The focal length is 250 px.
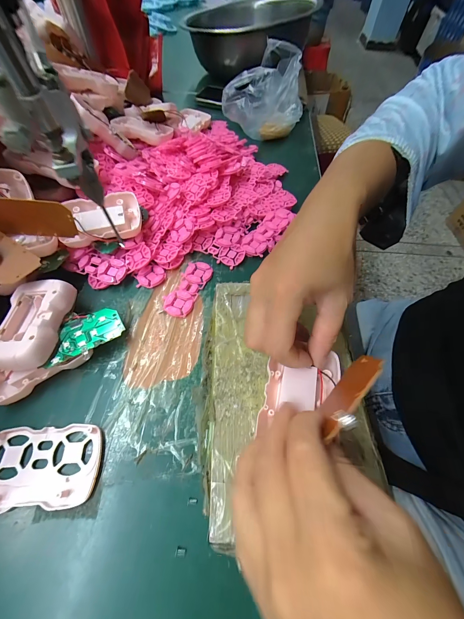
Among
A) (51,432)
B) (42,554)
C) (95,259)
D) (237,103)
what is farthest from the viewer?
(237,103)

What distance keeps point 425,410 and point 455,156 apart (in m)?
0.270

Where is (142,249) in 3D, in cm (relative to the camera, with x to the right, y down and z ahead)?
(-10.4, -6.9, 29.1)

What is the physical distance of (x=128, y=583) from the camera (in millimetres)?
163

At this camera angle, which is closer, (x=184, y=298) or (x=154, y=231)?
(x=184, y=298)

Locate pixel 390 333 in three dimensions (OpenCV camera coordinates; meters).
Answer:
(0.217, 0.033, 0.346)

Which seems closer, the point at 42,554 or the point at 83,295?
the point at 42,554

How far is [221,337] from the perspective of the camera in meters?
0.229

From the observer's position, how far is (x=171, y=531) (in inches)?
6.93

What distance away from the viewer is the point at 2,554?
0.171 meters

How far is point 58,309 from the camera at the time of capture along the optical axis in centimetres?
23.2

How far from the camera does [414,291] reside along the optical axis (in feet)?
4.152

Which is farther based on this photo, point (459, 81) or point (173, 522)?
point (459, 81)

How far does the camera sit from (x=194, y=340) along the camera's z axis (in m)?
0.252

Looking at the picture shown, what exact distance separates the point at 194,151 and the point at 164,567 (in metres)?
0.435

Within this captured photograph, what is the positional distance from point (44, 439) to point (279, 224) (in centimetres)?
32.3

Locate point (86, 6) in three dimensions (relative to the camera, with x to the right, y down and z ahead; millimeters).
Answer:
(-228, -476, 397)

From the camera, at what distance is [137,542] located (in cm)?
17.3

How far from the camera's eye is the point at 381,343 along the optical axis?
345mm

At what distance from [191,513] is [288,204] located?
13.98 inches

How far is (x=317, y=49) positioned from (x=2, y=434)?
7.246 ft

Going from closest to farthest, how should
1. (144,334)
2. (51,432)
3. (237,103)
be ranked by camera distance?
(51,432), (144,334), (237,103)

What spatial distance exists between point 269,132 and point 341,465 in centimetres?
49.0
